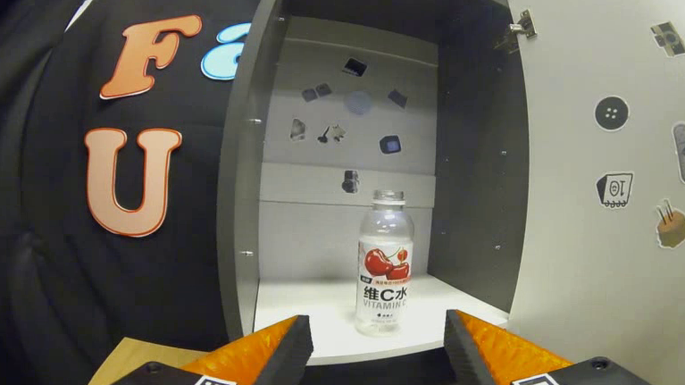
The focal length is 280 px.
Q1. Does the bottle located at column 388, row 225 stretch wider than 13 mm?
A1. Yep.

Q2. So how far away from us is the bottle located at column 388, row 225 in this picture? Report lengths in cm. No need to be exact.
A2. 13 cm.

